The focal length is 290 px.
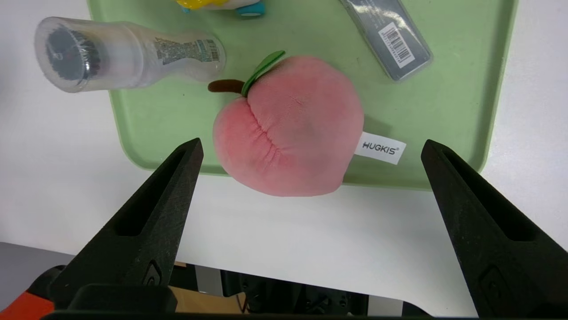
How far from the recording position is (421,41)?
22.2 centimetres

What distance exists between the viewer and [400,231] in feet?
0.966

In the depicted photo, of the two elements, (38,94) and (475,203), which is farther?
(38,94)

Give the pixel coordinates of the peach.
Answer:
(288, 129)

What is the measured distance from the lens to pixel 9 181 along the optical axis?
0.447m

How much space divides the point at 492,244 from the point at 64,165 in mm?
490

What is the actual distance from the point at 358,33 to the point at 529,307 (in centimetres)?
23.2

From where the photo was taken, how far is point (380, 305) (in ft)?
1.111

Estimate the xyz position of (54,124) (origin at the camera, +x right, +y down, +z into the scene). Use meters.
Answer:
(-0.309, -0.050, 0.381)

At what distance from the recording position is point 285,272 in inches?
13.90

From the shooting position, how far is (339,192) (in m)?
0.299

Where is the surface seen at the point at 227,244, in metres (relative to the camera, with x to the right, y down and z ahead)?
(-0.075, 0.105, 0.364)

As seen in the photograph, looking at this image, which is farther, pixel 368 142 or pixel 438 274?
pixel 438 274

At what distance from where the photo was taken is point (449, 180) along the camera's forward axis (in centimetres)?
9.7

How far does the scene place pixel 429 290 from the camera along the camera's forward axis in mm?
307

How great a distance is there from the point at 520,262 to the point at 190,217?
13.89 inches

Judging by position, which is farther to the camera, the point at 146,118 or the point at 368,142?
the point at 146,118

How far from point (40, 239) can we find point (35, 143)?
18.0cm
